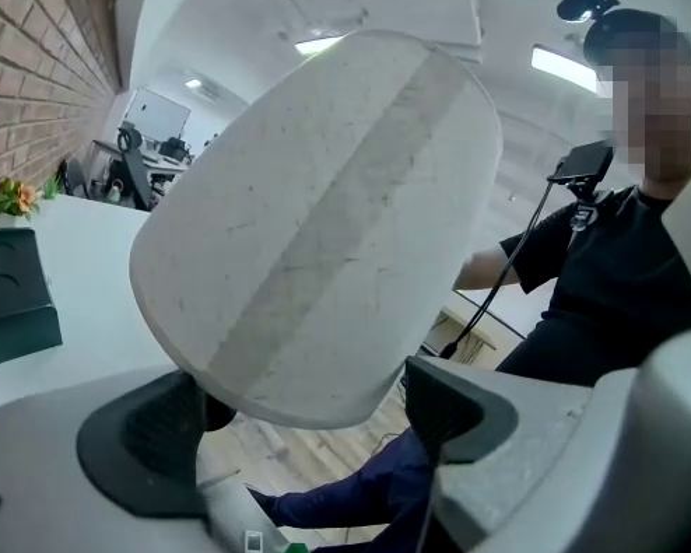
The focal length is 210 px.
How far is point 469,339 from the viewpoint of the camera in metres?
2.916

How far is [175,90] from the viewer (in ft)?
7.174

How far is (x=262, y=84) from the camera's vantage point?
8.260ft

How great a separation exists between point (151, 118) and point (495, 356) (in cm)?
674.4

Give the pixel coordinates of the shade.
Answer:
[316,230]

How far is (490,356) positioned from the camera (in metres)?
2.851

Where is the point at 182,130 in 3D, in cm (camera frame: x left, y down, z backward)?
(298.5, -270.9, -270.7)

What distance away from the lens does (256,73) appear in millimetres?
2305

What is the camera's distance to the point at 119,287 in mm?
307

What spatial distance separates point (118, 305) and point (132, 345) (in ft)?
0.341

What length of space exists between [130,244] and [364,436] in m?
1.672

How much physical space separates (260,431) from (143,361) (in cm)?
99.3

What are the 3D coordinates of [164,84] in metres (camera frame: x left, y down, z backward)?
(3.011, -3.281, -1.964)

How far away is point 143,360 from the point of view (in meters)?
0.247

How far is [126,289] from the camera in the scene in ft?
1.048
